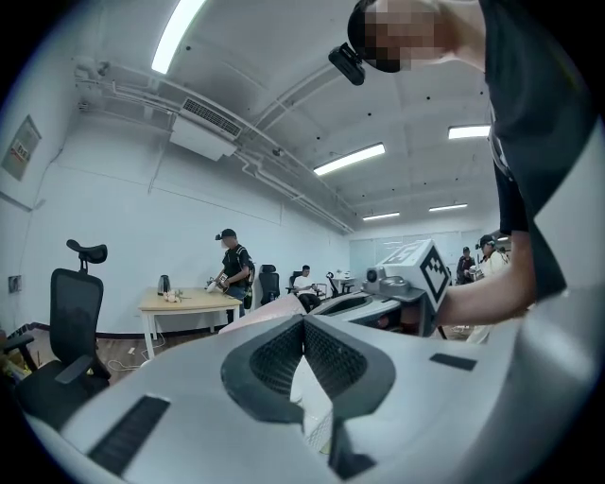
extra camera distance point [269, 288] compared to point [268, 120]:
0.86m.
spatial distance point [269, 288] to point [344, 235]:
4.19m.
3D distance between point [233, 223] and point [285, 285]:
1.83m.
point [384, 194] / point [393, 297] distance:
5.13m.
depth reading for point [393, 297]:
0.14m.
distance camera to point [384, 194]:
4.19m.
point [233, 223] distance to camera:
2.45m.
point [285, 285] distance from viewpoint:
3.30m.
